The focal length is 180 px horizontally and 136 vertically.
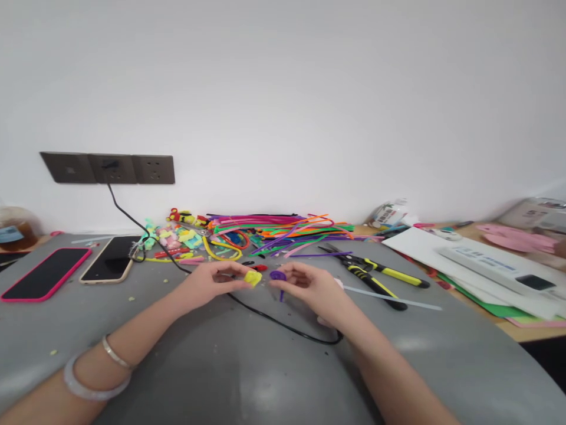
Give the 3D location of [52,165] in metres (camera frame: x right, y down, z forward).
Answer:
(-0.447, -0.128, 0.240)

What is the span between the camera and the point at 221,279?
31.2 centimetres

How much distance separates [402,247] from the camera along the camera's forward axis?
61.6 centimetres

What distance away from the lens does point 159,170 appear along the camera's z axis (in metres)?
0.347

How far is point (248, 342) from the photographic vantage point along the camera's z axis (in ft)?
0.850

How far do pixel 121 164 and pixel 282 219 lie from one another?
1.408 ft

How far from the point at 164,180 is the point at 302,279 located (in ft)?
1.253

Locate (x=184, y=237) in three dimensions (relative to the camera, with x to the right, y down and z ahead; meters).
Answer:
(-0.228, 0.079, 0.389)

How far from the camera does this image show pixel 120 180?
320 mm

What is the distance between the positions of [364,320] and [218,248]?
296mm

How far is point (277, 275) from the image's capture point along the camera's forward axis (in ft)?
1.001

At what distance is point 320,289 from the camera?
0.277 m

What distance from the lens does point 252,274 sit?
26.6 centimetres

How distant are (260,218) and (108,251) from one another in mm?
536

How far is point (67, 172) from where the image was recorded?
259mm

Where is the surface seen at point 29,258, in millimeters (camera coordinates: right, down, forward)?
(-533, 135, 241)

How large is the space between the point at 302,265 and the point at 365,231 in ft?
1.587
